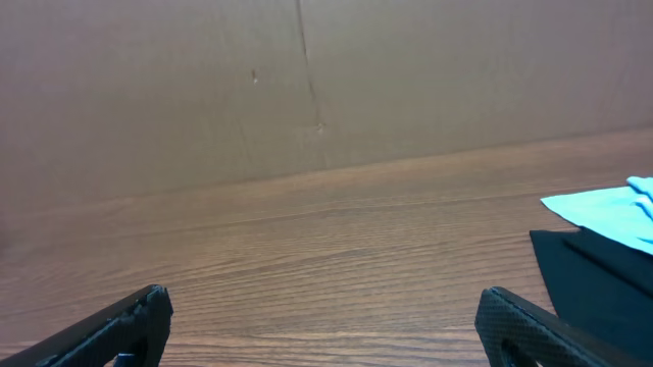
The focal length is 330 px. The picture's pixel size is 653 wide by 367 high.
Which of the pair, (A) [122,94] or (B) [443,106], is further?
(A) [122,94]

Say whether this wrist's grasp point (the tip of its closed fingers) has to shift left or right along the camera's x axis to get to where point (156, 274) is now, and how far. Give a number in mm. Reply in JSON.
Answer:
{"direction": "left", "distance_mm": 227}

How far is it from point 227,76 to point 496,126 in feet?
1.612

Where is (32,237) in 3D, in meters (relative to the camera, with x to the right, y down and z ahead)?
(-0.579, 0.109, 0.651)

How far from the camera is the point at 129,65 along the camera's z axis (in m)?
0.612

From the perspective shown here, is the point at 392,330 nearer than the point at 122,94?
Yes

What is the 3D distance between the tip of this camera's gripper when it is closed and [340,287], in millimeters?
273

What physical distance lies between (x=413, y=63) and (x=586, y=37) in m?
0.266

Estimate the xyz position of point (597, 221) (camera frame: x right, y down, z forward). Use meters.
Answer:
(0.302, 0.044, 0.361)

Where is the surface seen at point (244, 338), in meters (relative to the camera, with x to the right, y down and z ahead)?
(-0.077, 0.152, 0.319)

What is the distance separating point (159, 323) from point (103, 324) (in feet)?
0.076

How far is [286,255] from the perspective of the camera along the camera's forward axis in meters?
0.428

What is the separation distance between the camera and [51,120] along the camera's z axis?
677mm

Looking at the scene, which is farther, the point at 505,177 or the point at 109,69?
the point at 109,69

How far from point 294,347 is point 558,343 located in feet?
0.900

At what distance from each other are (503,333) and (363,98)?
54.1 cm

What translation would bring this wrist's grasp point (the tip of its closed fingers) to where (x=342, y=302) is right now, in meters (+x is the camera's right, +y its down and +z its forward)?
(0.019, 0.088, 0.242)

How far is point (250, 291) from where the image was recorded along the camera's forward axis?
0.379 meters

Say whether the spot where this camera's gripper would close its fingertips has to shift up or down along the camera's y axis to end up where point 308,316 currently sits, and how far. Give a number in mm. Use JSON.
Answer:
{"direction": "down", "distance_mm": 99}

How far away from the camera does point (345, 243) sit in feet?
1.394

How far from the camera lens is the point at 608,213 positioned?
0.369 m

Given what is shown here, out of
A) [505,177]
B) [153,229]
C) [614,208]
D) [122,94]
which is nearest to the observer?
[614,208]

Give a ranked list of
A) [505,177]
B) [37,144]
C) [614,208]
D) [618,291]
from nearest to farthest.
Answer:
[618,291], [614,208], [505,177], [37,144]

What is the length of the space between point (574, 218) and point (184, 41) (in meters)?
0.644

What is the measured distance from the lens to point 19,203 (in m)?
0.781

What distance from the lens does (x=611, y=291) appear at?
0.282m

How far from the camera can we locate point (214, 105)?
626mm
